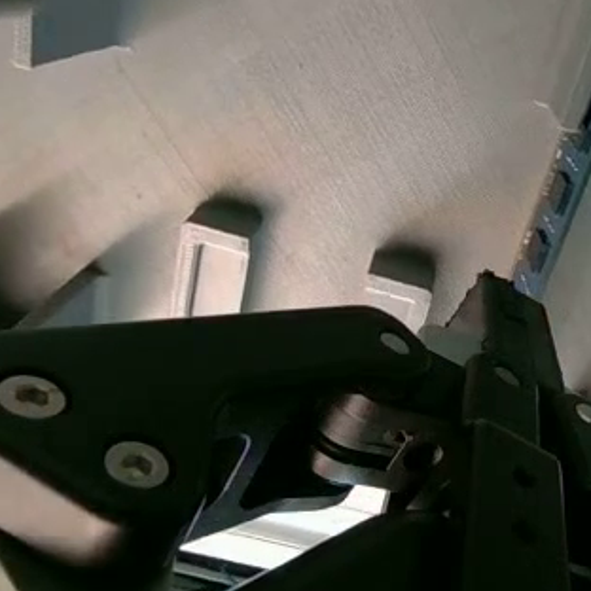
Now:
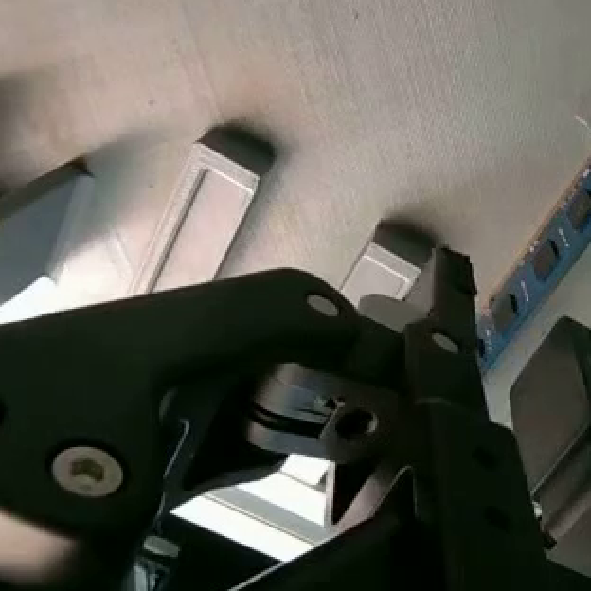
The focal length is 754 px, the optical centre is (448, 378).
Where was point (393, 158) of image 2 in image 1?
[370, 188]
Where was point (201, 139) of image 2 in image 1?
[190, 217]
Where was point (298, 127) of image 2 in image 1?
[275, 183]
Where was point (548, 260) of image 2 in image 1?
[538, 249]
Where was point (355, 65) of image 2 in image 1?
[311, 111]
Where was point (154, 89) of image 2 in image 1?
[139, 183]
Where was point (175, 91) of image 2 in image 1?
[158, 180]
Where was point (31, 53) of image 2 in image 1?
[27, 180]
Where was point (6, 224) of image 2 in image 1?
hidden
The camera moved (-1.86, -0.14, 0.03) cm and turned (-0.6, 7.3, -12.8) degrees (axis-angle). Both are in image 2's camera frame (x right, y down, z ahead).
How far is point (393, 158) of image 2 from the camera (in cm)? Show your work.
In image 1: (370, 188)
Lens distortion: small
Corrected for the turn = (370, 188) rotated by (0.6, -7.3, 12.8) degrees = (318, 152)
Parallax in x = 318 − 393 = -75 px
Pixels from centre = 318 − 448 = -130 px
Depth = (focal length × move right − pixels from centre × move ahead) / parallax = (754 × (-1.86) − (-130) × 0.03) / (-75) = (-1402.44 − (-3.9)) / (-75) = -1398.54 / (-75) = 18.6 cm
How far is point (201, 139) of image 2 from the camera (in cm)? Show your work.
In image 1: (190, 217)
Lens distortion: small
Corrected for the turn = (190, 217) rotated by (0.6, -7.3, 12.8) degrees = (124, 133)
Parallax in x = 124 − 201 = -77 px
Pixels from centre = 124 − 448 = -324 px
Depth = (focal length × move right − pixels from centre × move ahead) / parallax = (754 × (-1.86) − (-324) × 0.03) / (-77) = (-1402.44 − (-9.72)) / (-77) = -1392.72 / (-77) = 18.1 cm
